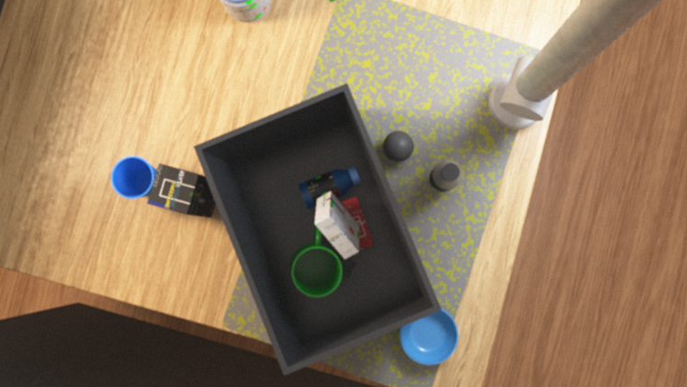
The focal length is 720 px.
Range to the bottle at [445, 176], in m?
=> Roughly 1.19 m.
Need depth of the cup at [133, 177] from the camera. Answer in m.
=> The cup at [133, 177] sits about 1.34 m away.
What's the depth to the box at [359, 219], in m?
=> Approximately 1.26 m.
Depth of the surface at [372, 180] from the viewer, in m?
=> The camera is 1.33 m from the surface at [372, 180].
